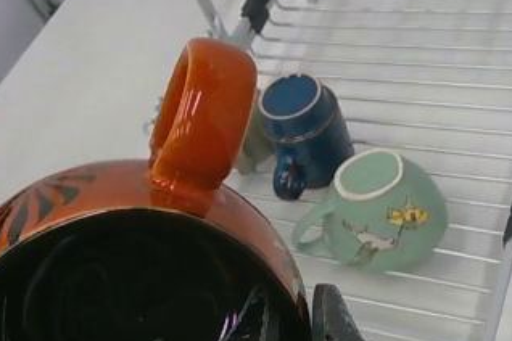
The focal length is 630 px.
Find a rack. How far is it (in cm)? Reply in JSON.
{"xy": [438, 61], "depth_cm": 62.7}
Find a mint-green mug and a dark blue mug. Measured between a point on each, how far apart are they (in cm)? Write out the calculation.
Mint-green mug: at (382, 214), depth ≈ 43.0 cm
Dark blue mug: at (303, 124), depth ≈ 47.0 cm
Gap in the image plane ≈ 8.6 cm
Depth gap = 47.0 − 43.0 = 4.0 cm
Distance = √(gap in the image plane² + depth gap²) = √(8.6² + 4.0²) = 9.5 cm
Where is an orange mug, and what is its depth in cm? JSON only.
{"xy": [66, 295], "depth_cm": 14.9}
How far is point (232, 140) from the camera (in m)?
0.119
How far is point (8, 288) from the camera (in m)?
0.137
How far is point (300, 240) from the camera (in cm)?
45.8
